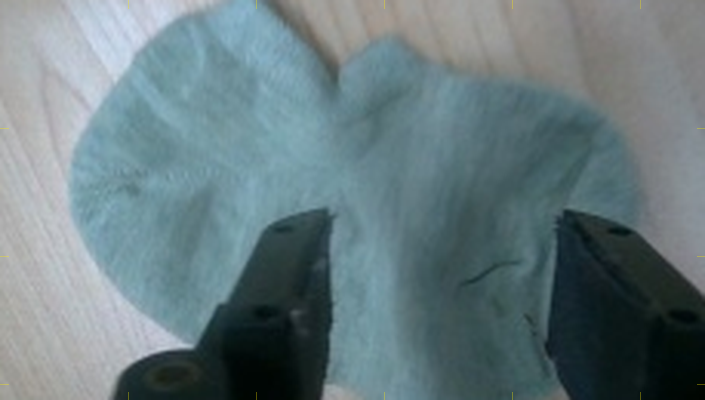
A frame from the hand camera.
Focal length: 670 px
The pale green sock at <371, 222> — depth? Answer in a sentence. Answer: The distance from the camera to the pale green sock at <371, 222> is 6 in.
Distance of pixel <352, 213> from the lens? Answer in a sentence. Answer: From the viewpoint of this photo, pixel <352, 213> is 6 in away.
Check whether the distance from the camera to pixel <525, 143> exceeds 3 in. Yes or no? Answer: Yes
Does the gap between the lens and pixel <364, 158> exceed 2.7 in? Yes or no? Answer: Yes
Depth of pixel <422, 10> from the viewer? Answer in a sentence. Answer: The depth at pixel <422, 10> is 6 in.
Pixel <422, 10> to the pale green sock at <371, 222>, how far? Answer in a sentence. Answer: Pixel <422, 10> and the pale green sock at <371, 222> sit about 2 in from each other.
